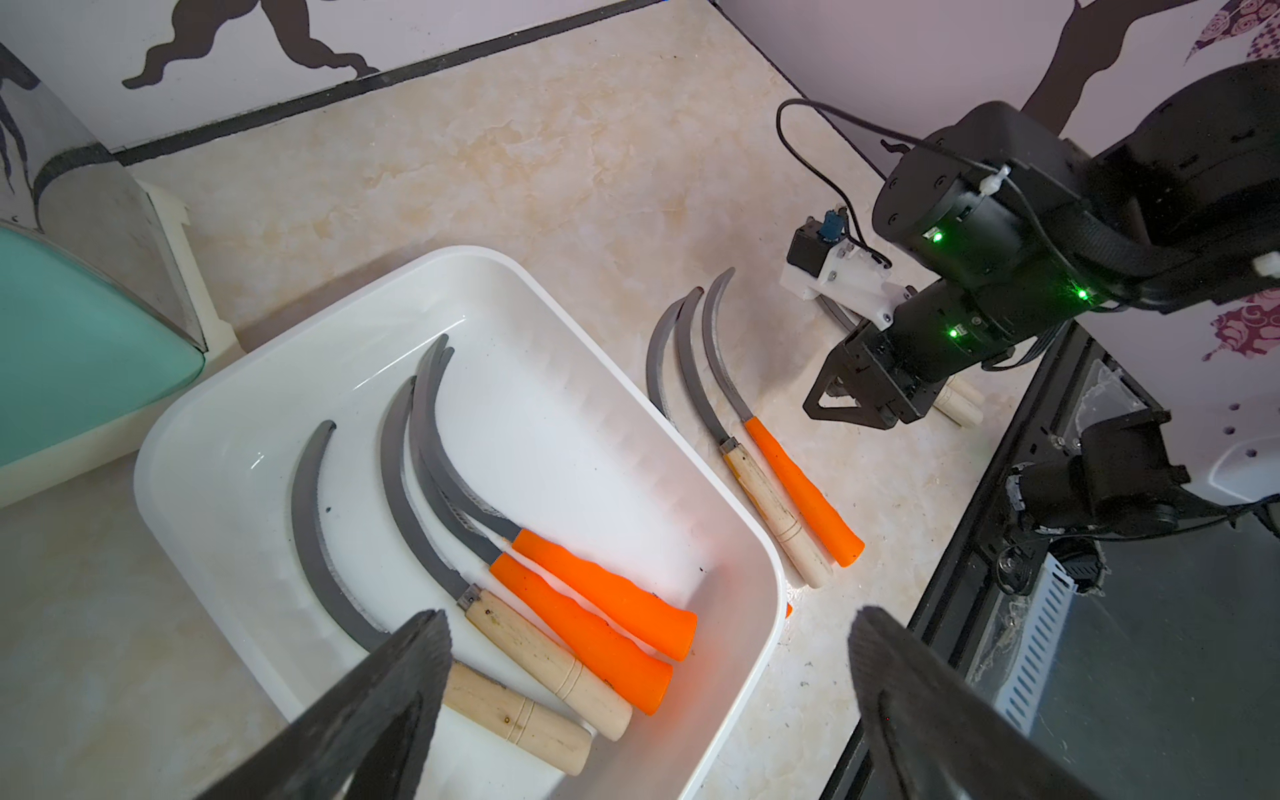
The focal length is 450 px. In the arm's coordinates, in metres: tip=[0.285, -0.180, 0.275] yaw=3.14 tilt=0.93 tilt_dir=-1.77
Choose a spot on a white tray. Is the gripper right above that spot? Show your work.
White tray: pixel (562, 445)
Where the gripper would land: (555, 613)
Error right in the picture: about -0.003 m
Error up in the picture: about 0.117 m
Picture right, in the arm's axes = (cos(yaw), sin(yaw)) = (cos(3.14), sin(3.14)) = (-1.000, 0.002)
Picture up, in the arm's axes = (-sin(yaw), cos(yaw)) = (-0.002, -1.000)
Move = error right * picture right + error up * picture up = -0.003 * (-1.000, 0.002) + 0.117 * (-0.002, -1.000) = (0.003, -0.117) m
New position = tip + move = (0.285, -0.180) + (0.003, -0.117) = (0.288, -0.297) m
Distance to move = sqrt(0.003^2 + (-0.117)^2) = 0.117 m
Lined up (within 0.02 m)? 0.117 >= 0.02, so no
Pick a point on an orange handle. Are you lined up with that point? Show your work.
Orange handle: pixel (637, 676)
Where the gripper would land: (555, 613)
Error right in the picture: about 0.057 m
Error up in the picture: about -0.037 m
Picture right, in the arm's axes = (cos(yaw), sin(yaw)) = (cos(3.14), sin(3.14)) = (-1.000, 0.002)
Picture up, in the arm's axes = (-sin(yaw), cos(yaw)) = (-0.002, -1.000)
Move = error right * picture right + error up * picture up = 0.057 * (-1.000, 0.002) + (-0.037) * (-0.002, -1.000) = (-0.057, 0.037) m
New position = tip + move = (0.285, -0.180) + (-0.057, 0.037) = (0.228, -0.143) m
Distance to move = sqrt((-0.057)^2 + 0.037^2) = 0.068 m
Lined up (within 0.02 m)? 0.068 >= 0.02, so no
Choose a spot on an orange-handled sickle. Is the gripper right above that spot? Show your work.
Orange-handled sickle: pixel (842, 543)
Where the gripper would land: (555, 613)
Error right in the picture: about 0.241 m
Error up in the picture: about 0.049 m
Picture right, in the arm's axes = (cos(yaw), sin(yaw)) = (cos(3.14), sin(3.14)) = (-1.000, 0.002)
Picture up, in the arm's axes = (-sin(yaw), cos(yaw)) = (-0.002, -1.000)
Move = error right * picture right + error up * picture up = 0.241 * (-1.000, 0.002) + 0.049 * (-0.002, -1.000) = (-0.241, -0.049) m
New position = tip + move = (0.285, -0.180) + (-0.241, -0.049) = (0.044, -0.229) m
Distance to move = sqrt((-0.241)^2 + (-0.049)^2) = 0.246 m
Lined up (within 0.02 m)? 0.246 >= 0.02, so no
